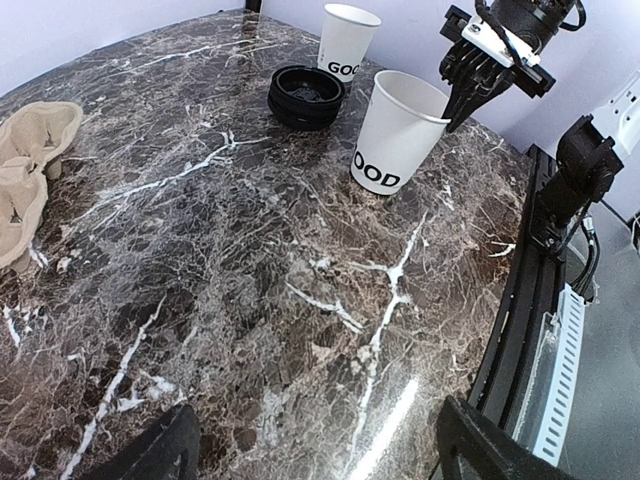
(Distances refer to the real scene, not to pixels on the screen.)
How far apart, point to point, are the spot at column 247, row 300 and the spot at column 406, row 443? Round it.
approx. 6 inches

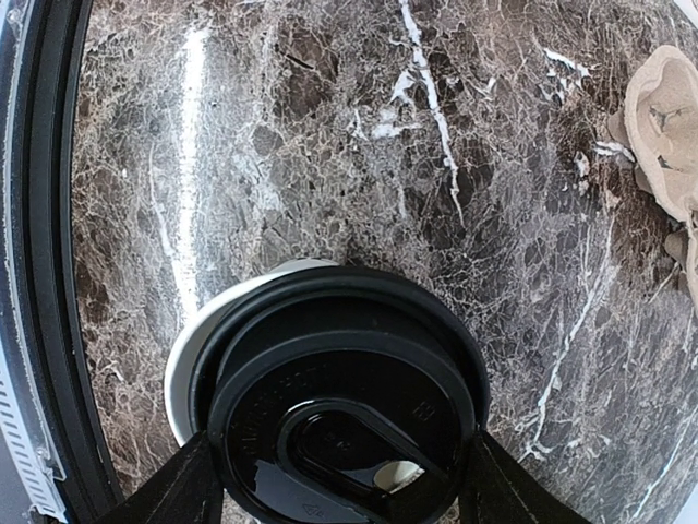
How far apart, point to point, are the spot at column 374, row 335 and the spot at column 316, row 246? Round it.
approx. 5 inches

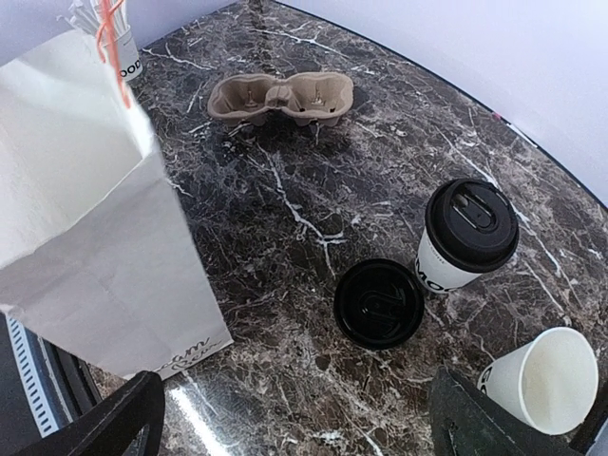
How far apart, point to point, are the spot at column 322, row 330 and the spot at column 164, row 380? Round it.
approx. 7 inches

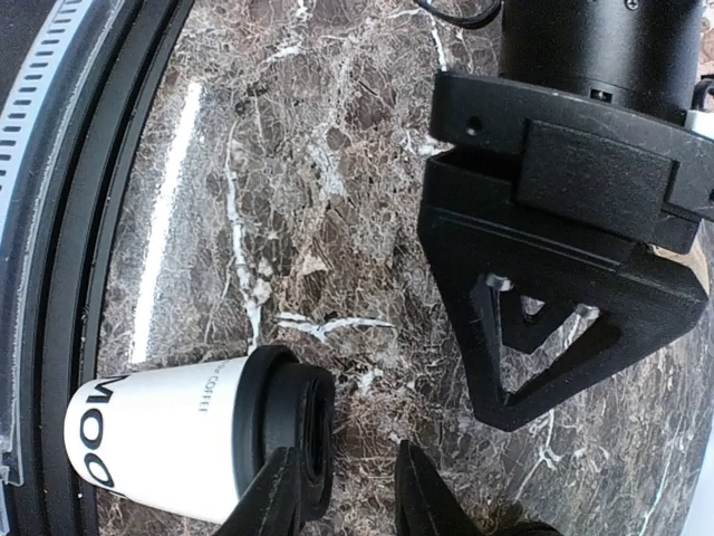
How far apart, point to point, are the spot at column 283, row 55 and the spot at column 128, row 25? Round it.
approx. 5 inches

